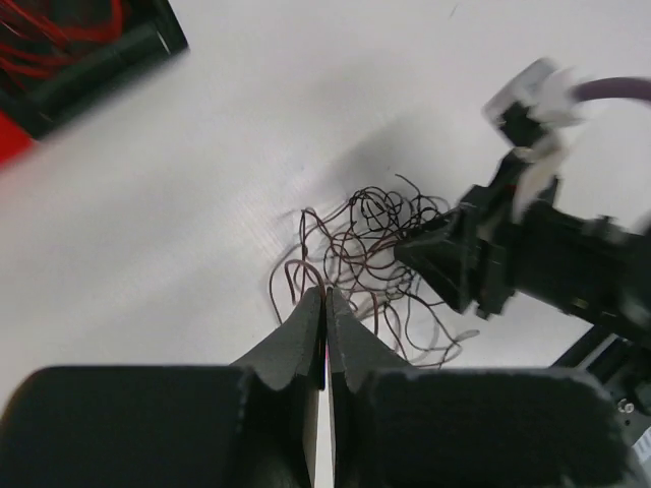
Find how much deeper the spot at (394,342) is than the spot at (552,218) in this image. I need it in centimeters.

12.2

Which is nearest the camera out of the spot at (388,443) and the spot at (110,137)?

spot at (388,443)

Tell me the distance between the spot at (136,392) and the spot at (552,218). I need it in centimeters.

24.4

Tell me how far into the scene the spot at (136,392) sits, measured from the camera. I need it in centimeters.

3.2

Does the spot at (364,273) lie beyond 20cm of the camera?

Yes

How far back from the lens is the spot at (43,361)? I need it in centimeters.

27.6

